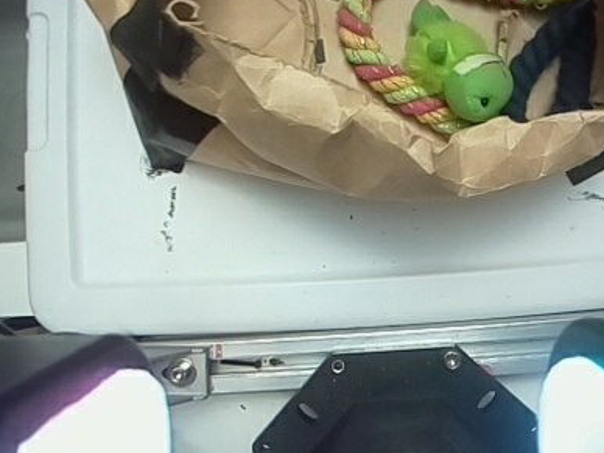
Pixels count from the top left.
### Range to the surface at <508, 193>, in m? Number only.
0.282

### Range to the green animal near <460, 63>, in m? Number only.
0.267

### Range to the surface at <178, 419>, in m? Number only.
0.289

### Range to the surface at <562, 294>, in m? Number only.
0.280

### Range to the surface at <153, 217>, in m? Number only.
0.290

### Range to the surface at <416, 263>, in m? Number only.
0.284

